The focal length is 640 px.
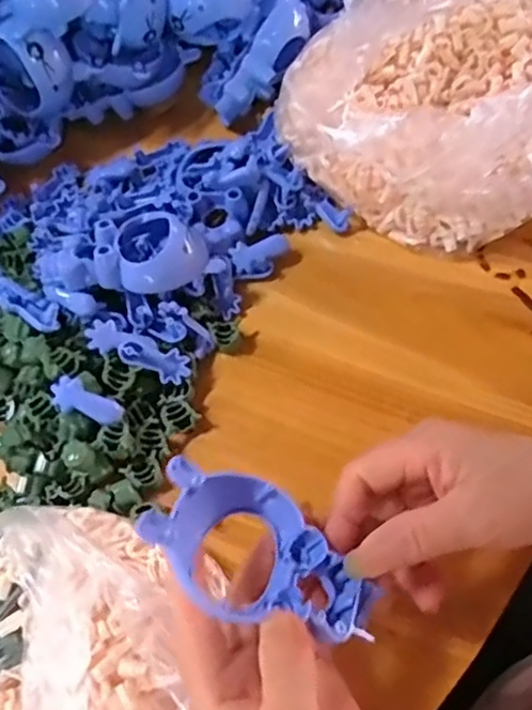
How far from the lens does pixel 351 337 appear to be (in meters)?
0.394

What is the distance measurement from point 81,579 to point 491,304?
27.7 cm

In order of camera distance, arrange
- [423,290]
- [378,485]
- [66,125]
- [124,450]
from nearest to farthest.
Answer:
[378,485] → [124,450] → [423,290] → [66,125]

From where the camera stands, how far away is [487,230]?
39.1 centimetres

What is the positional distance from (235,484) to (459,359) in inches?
6.89

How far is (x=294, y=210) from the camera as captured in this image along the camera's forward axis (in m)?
0.433

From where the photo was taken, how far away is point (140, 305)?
1.296 ft

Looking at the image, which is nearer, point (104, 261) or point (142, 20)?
point (104, 261)

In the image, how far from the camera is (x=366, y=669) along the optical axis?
30.5cm

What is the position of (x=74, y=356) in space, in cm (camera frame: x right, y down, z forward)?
(-10.7, 0.2, 37.4)

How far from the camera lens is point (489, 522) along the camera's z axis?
0.810 feet

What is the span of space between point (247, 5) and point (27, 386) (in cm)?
29.2

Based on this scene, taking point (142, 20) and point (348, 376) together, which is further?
point (142, 20)

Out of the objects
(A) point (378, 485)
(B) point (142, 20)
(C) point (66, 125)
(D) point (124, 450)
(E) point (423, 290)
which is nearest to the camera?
(A) point (378, 485)

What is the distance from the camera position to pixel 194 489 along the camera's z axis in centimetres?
25.3

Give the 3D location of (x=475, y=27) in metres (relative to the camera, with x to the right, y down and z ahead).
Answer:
(0.147, -0.227, 0.456)

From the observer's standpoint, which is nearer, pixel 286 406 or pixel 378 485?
pixel 378 485

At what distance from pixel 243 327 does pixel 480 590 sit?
0.205m

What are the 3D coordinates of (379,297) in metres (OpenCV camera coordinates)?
(0.072, -0.035, 0.399)

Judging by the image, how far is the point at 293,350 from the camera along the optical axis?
396 millimetres

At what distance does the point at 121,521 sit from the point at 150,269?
0.478 feet

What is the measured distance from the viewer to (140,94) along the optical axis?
0.489m

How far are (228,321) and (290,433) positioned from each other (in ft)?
0.276
